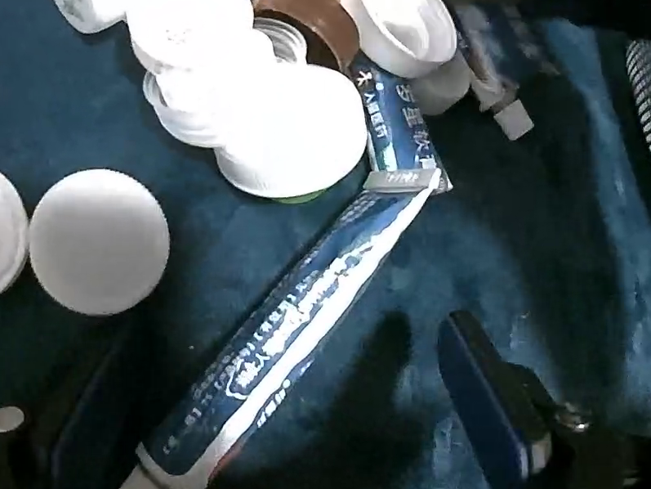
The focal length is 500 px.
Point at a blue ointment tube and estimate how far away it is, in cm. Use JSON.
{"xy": [269, 352], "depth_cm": 10.5}
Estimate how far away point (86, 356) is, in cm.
8.8
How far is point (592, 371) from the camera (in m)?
0.168
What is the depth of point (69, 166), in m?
0.112
